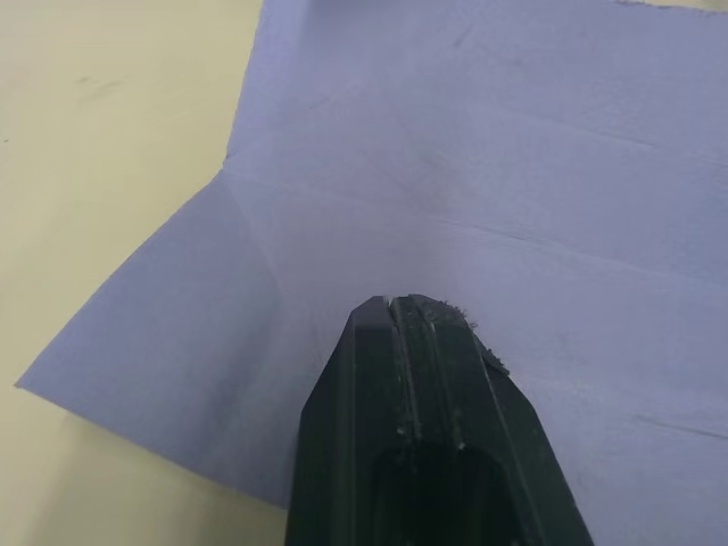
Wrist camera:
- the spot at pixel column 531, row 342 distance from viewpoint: 0.096 meters.
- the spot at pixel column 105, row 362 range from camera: 0.084 meters.
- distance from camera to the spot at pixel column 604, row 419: 0.086 meters.
